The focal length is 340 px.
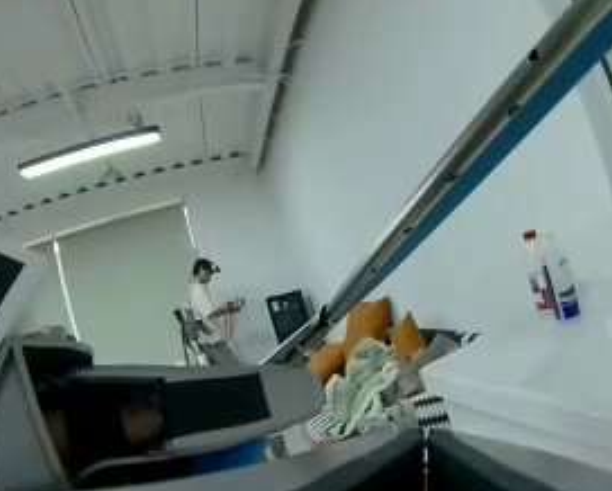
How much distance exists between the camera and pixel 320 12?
1.952 metres

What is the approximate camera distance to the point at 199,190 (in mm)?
4514

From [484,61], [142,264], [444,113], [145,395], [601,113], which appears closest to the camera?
[145,395]

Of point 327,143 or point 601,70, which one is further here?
point 327,143

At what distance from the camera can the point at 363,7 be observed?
1.468 meters

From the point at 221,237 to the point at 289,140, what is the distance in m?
1.746

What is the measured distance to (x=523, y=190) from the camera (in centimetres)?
83.9

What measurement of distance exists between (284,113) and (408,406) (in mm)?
2812

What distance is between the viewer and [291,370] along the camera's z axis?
150 millimetres

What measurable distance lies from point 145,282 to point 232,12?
10.697ft

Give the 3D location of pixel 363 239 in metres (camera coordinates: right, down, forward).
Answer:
(0.348, -0.037, 2.098)

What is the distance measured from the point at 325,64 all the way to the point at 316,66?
0.166m

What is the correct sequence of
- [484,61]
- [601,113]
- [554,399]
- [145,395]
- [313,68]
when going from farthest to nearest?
[313,68] > [484,61] > [601,113] > [554,399] > [145,395]

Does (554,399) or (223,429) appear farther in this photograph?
(554,399)

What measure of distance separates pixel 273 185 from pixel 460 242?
3.394m

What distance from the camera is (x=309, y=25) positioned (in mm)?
2164

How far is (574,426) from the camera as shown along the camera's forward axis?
28.6cm

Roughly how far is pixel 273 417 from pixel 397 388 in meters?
1.375

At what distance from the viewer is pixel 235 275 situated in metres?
4.382

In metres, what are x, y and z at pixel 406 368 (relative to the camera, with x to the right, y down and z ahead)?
(0.395, 0.514, 1.316)

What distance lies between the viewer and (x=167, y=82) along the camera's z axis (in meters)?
2.631

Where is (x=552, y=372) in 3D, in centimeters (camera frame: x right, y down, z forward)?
(36.2, 19.8, 40.0)

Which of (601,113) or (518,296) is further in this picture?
(518,296)
